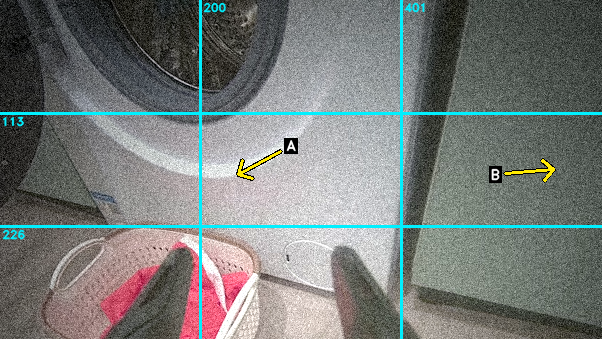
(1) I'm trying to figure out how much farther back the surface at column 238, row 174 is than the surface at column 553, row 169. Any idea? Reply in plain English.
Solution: That's about 0.132 m.
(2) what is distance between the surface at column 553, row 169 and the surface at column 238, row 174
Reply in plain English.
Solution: Close to 0.367 m.
